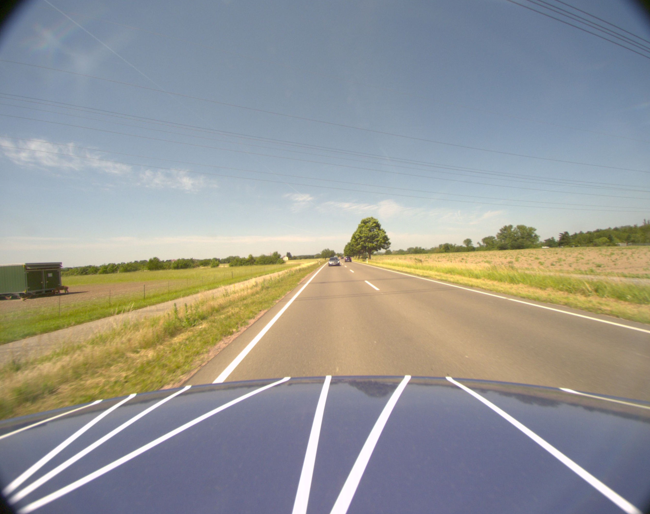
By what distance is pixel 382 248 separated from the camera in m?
58.9

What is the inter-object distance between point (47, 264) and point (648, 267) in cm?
5623

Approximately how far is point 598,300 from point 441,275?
885cm

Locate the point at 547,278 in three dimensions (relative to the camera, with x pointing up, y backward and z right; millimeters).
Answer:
(-990, -10897, 10555)

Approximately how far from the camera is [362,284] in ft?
45.0

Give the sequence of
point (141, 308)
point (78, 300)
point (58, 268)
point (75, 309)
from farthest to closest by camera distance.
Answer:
point (58, 268) → point (78, 300) → point (75, 309) → point (141, 308)

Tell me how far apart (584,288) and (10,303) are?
38.9 meters

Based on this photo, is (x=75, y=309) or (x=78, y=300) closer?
(x=75, y=309)

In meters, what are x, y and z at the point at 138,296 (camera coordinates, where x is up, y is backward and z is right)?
(-3.34, -20.18, -15.78)

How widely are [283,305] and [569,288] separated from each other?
32.5 ft

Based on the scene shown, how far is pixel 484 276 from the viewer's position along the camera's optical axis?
1260 centimetres

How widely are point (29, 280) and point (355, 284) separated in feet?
103

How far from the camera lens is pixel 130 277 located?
1819 inches

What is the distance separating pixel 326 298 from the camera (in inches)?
366

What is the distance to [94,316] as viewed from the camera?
1222cm

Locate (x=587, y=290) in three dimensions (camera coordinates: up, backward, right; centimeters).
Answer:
(-108, -740, 851)

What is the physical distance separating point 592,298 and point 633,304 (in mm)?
939

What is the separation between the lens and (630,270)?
17920mm

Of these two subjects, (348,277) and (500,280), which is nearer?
(500,280)

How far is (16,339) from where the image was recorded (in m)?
8.63

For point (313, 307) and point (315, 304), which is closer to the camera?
point (313, 307)

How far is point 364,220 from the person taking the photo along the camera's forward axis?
2324 inches

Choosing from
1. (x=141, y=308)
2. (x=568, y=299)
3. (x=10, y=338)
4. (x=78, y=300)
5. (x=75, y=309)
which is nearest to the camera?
(x=568, y=299)
